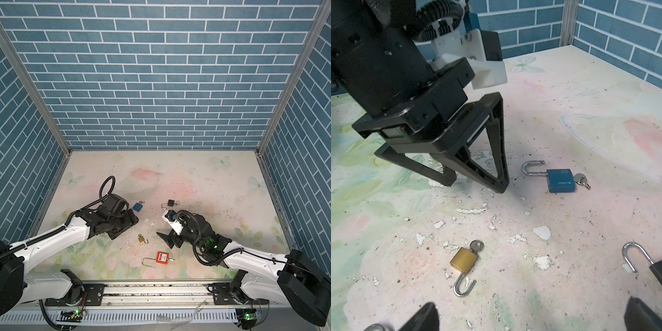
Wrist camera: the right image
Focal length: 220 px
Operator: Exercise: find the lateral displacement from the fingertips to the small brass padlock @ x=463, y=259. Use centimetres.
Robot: left: 7 cm
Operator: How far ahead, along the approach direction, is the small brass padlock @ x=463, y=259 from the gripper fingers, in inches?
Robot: 4 in
